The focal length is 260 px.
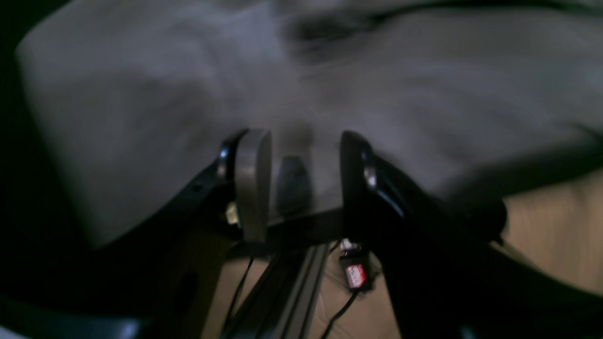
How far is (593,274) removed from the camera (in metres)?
0.67
